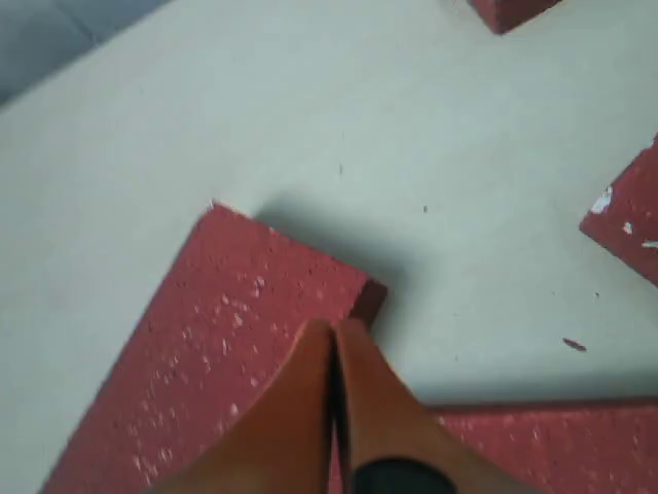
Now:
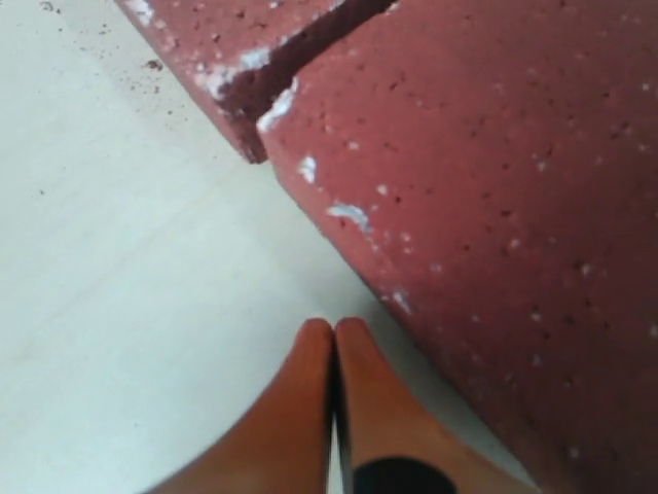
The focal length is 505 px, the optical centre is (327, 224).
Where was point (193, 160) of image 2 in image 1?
[461, 26]
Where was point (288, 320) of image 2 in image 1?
[498, 95]
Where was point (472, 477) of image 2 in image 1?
on the gripper
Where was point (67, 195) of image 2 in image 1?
[402, 42]
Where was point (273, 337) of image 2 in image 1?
[491, 102]
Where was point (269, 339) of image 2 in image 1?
[488, 103]
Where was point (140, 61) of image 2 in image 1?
out of view
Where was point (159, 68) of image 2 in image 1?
out of view
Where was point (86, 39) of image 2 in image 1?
out of view
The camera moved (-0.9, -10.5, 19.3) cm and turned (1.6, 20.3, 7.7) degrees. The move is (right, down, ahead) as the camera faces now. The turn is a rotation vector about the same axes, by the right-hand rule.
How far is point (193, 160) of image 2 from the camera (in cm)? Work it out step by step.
In image 1: (461, 26)
Lens distortion: small
With the camera's turn undone = (461, 26) rotated by (-1.6, -20.3, -7.7) degrees = (253, 42)
Shift in y = 42 - 160 = -118 px
Pixels from centre = 42 - 224 = -182 px
Depth = (focal length * move down - pixels from centre * move ahead) / shift = (505 * (-10.5) - (-182) * 19.3) / (-118) = (-5302.5 - (-3512.6)) / (-118) = -1789.9 / (-118) = 15.2 cm
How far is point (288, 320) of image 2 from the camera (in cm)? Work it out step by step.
In image 1: (498, 95)
Lens distortion: small
With the camera's turn undone = (498, 95) rotated by (-1.6, -20.3, -7.7) degrees = (296, 107)
Shift in y = 107 - 320 = -213 px
Pixels from centre = 107 - 224 = -117 px
Depth = (focal length * move down - pixels from centre * move ahead) / shift = (505 * (-10.5) - (-117) * 19.3) / (-213) = (-5302.5 - (-2258.1)) / (-213) = -3044.4 / (-213) = 14.3 cm
